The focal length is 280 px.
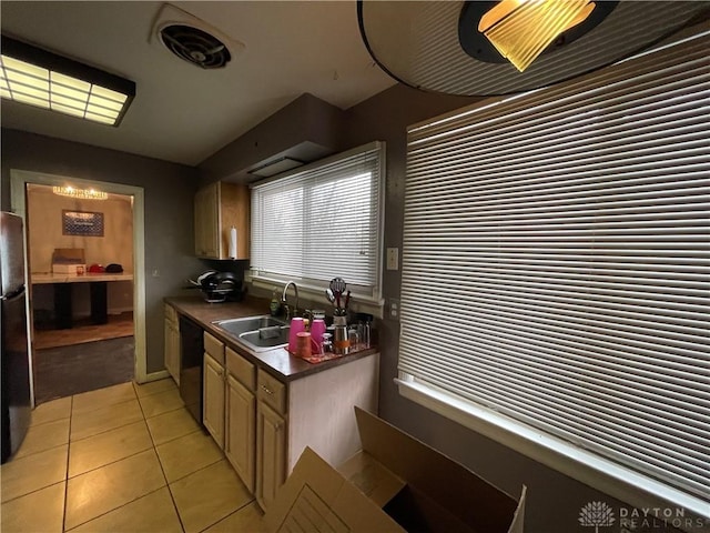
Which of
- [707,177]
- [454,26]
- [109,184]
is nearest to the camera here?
[454,26]

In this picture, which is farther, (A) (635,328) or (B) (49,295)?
(B) (49,295)

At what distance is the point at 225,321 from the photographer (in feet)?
7.02

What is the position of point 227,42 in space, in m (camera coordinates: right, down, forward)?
(-0.59, -1.04, 1.29)

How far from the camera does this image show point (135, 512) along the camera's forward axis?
60.1 inches

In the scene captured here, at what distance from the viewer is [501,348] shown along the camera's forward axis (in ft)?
3.85

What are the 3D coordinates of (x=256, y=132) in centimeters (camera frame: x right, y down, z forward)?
(-77, -104, 216)

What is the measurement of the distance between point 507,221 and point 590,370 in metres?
0.61

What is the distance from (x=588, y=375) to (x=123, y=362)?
4.56 metres

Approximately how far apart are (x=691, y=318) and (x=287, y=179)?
237 centimetres

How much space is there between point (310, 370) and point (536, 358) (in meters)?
0.98

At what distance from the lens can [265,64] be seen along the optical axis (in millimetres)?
1445

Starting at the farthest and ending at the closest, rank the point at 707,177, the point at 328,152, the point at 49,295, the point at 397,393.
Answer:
the point at 49,295, the point at 328,152, the point at 397,393, the point at 707,177

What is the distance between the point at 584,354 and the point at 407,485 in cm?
80

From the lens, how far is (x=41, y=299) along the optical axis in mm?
4629

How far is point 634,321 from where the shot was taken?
2.89 ft

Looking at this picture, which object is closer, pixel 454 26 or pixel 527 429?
pixel 454 26

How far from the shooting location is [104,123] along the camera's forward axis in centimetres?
214

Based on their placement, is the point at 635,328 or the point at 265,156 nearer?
the point at 635,328

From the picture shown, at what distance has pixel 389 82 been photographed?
157 centimetres

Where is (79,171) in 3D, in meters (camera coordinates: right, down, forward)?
(-2.60, -0.89, 2.61)

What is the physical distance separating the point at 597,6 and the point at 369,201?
1321 mm

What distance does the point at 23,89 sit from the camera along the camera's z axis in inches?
65.3
